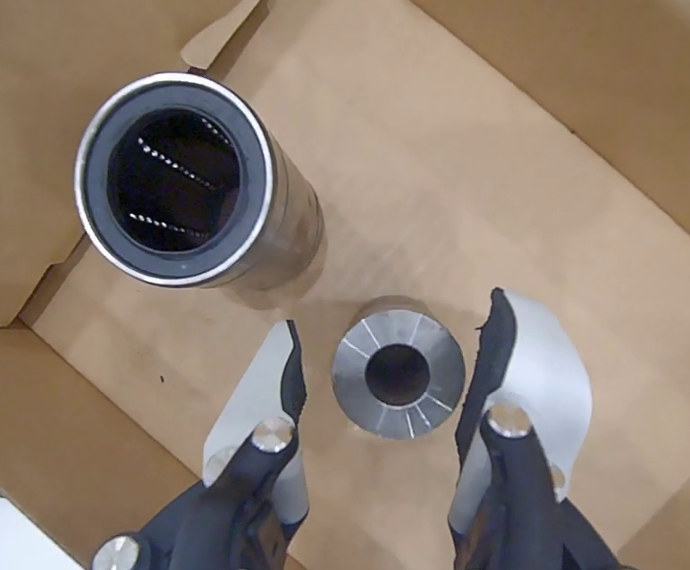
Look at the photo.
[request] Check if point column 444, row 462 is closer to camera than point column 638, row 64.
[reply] nope
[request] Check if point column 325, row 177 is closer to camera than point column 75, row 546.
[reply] nope
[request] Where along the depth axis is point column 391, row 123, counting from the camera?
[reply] 16.5 cm
